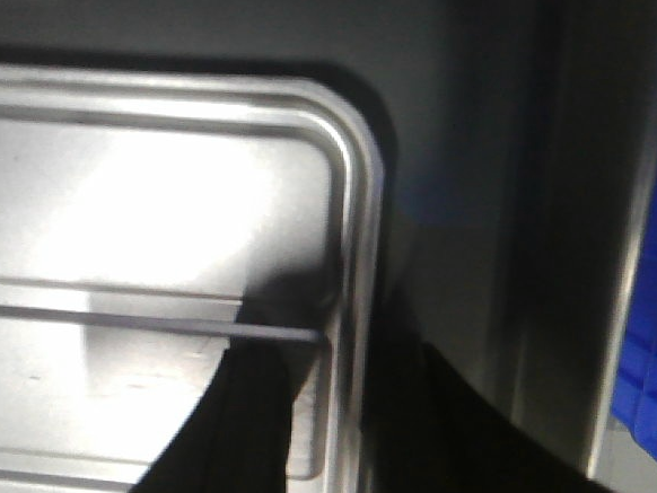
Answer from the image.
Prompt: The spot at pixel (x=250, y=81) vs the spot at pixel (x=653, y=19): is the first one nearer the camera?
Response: no

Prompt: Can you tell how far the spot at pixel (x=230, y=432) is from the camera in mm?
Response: The camera's distance to the spot at pixel (x=230, y=432) comes out to 84 mm.

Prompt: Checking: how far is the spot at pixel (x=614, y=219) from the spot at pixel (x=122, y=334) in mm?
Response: Measured in 3D, the distance from the spot at pixel (x=614, y=219) to the spot at pixel (x=122, y=334) is 104 mm.

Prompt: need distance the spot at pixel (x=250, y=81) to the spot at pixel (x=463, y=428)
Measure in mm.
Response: The spot at pixel (x=250, y=81) and the spot at pixel (x=463, y=428) are 74 mm apart.

